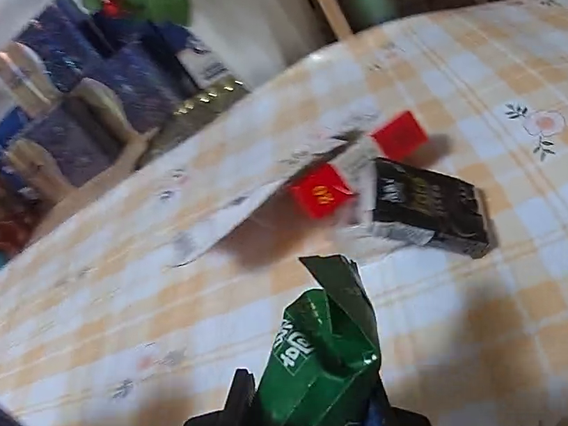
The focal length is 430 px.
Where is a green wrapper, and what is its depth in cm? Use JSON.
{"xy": [318, 381], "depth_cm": 9.5}
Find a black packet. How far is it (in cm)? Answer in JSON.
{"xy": [411, 205], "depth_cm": 20.5}
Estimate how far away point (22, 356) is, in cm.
39.2
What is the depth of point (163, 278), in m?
0.340
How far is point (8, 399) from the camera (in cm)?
35.4
